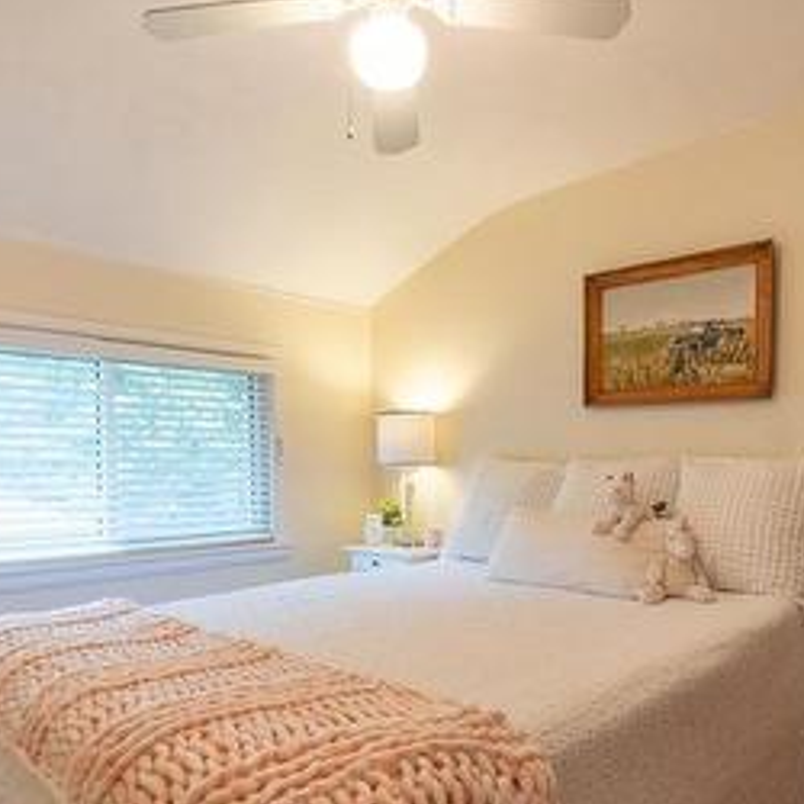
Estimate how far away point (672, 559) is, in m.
2.100
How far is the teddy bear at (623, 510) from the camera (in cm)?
228.2
